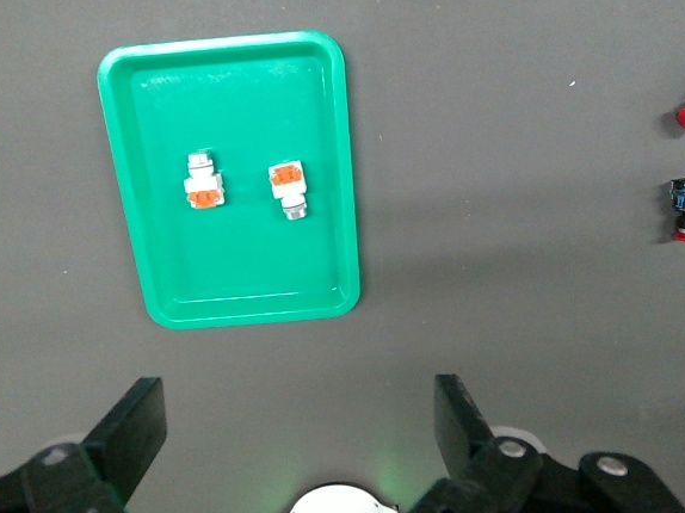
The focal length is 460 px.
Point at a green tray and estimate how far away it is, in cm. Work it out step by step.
Position in the image: (257, 100)
Edge pixels: (218, 38), (243, 323)
Size in pixels = √((243 − 218)² + (323 − 38)²) = 286 px
True size ≈ 33.0 cm
Distance = focal length × true size / size in pixels = 460 × 33.0 / 286 = 53.1 cm
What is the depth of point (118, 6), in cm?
49.4
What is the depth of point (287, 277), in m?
0.587
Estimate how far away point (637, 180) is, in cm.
56.0
